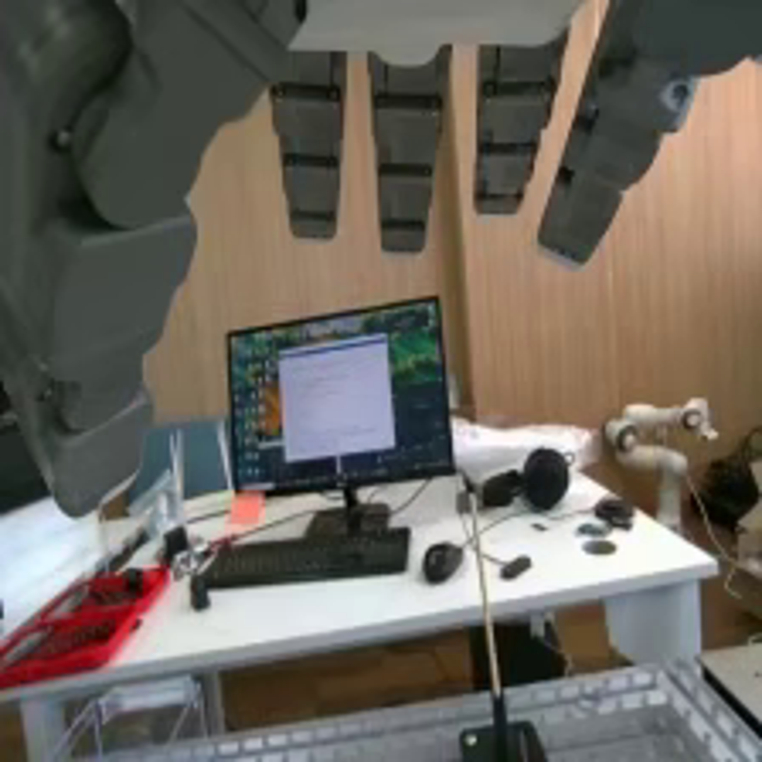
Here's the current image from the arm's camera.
Keeping the black keyboard at 311,559 where it is, which way must the mouse at 443,559 be moved to reach it, right or left?
(A) right (B) left
B
What should the robot do to move the mouse at 443,559 to where the monitor at 348,399 is? Give the distances along the camera's left/right, up/down and forward/back.
(A) left 0.19 m / down 0.21 m / forward 0.27 m (B) right 0.19 m / up 0.21 m / forward 0.27 m (C) right 0.19 m / down 0.21 m / forward 0.27 m (D) left 0.19 m / up 0.21 m / forward 0.27 m
D
From the black keyboard at 311,559, is the monitor at 348,399 down or up in the frame?
(A) up (B) down
A
